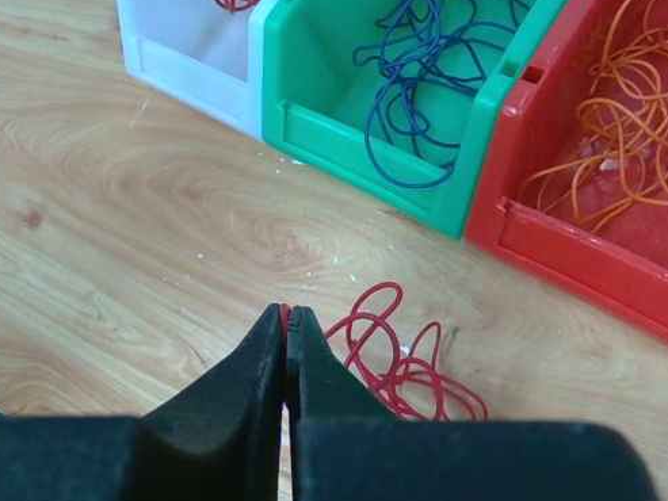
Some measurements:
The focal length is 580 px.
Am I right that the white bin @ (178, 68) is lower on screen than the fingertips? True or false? false
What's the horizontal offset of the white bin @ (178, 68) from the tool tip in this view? left by 7.4 cm
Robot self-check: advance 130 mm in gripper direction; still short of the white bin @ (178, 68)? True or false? true
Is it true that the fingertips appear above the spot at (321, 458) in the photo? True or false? true
